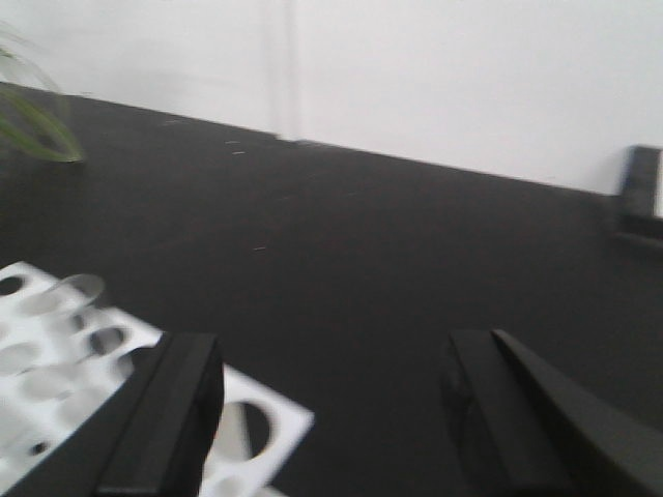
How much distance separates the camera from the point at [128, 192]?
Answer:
approx. 61.6 centimetres
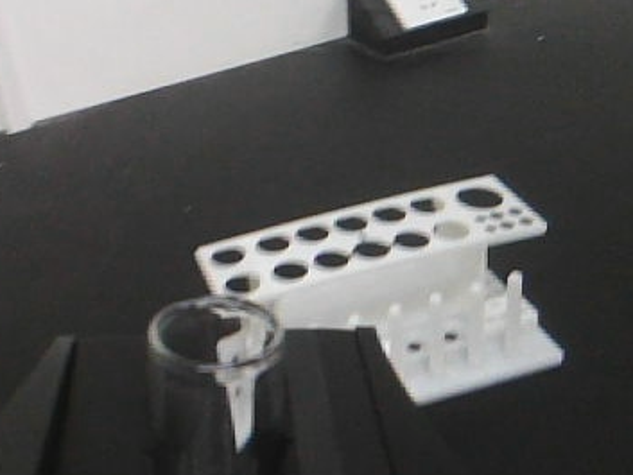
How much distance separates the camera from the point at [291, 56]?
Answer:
approx. 109.2 centimetres
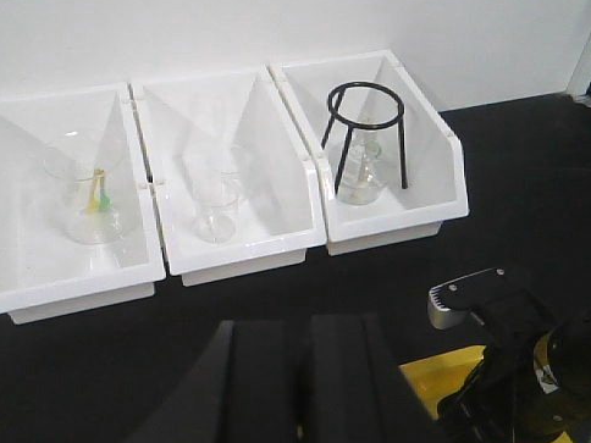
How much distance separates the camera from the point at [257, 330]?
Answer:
approx. 10.4 centimetres
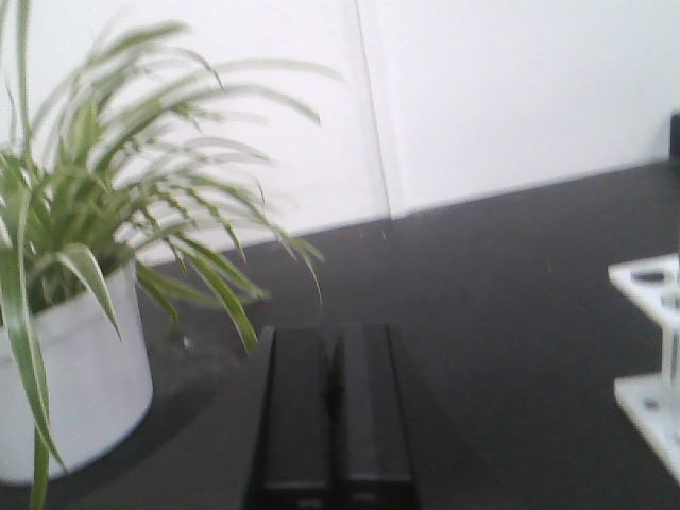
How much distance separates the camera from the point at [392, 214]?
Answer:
approx. 81.4 centimetres
